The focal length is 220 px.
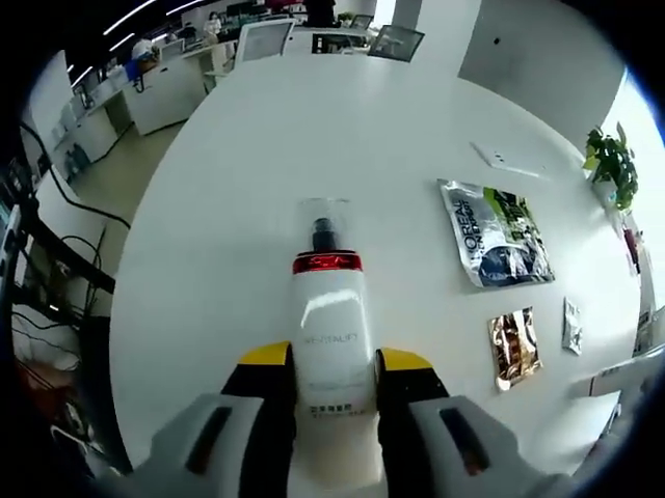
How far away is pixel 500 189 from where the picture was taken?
0.211 m

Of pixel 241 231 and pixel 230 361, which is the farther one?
pixel 241 231

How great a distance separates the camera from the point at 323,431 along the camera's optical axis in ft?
0.239

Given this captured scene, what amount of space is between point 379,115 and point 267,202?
20.8 centimetres

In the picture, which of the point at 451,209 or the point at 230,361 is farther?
the point at 451,209

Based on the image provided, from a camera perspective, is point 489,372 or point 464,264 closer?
point 489,372

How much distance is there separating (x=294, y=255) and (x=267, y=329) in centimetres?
5.4

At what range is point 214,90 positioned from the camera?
1.071ft

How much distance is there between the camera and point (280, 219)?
0.546 feet

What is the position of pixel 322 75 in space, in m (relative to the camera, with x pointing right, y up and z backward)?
(-0.029, 0.363, -0.350)

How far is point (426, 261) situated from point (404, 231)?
0.030 m

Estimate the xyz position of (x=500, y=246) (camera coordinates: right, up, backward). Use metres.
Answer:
(0.154, 0.003, -0.165)

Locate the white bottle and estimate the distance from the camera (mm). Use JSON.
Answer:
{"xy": [333, 336], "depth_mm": 94}

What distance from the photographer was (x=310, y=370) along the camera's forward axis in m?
0.087

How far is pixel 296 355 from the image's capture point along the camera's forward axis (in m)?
0.094

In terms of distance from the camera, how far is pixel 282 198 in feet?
0.579

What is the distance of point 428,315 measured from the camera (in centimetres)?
13.7

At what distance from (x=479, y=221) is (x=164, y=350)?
0.287m
